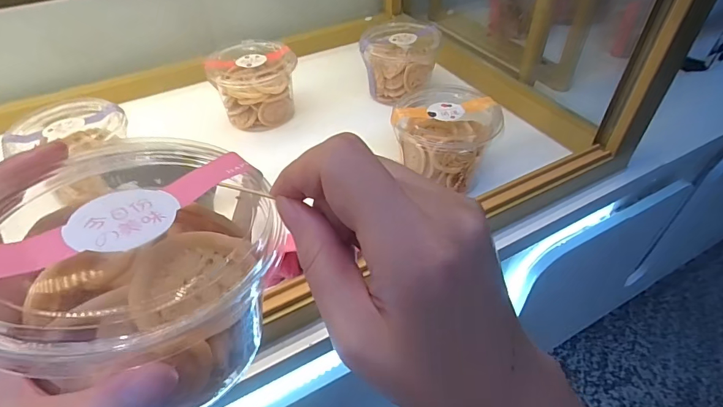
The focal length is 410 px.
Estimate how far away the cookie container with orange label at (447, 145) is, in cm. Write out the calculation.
Edges: (393, 107), (483, 155)
True size ≈ 11.4 cm
Size in the image = √((483 − 393)² + (155 − 107)²) = 102 px
Depth = focal length × true size ÷ size in the image = 410 × 11.4 ÷ 102 = 45.8 cm
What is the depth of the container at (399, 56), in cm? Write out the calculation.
Edges: (396, 19), (396, 102)
True size ≈ 12.1 cm
Size in the image = 102 − 19 = 83 px
Depth = focal length × true size ÷ size in the image = 410 × 12.1 ÷ 83 = 59.8 cm
